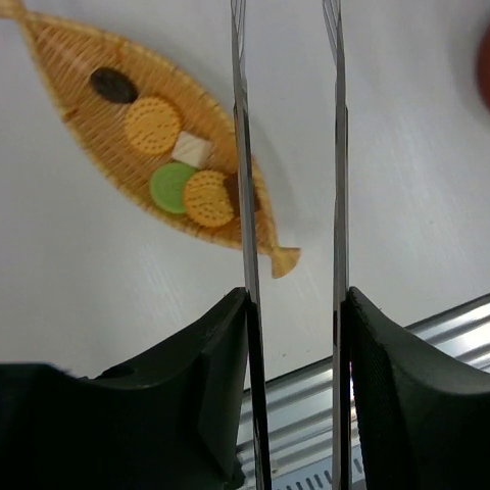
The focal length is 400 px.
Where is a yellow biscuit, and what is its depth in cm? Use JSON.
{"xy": [152, 123], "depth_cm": 33.0}
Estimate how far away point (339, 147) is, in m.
0.36
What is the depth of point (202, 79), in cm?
34.4
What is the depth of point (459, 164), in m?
0.36
